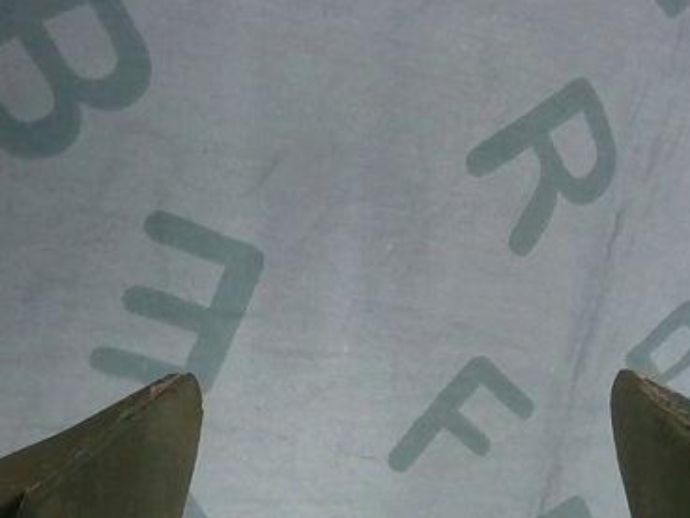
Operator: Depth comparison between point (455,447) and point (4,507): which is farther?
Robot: Point (455,447).
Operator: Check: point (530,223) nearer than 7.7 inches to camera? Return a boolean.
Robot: False
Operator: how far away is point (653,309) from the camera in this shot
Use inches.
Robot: 12.0 inches.
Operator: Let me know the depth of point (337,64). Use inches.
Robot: 9.9 inches.
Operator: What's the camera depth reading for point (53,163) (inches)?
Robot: 9.2 inches.
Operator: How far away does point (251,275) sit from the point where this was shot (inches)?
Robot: 10.1 inches.
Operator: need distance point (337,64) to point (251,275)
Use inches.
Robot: 3.1 inches.
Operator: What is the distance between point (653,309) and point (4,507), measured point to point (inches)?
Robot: 11.0 inches.
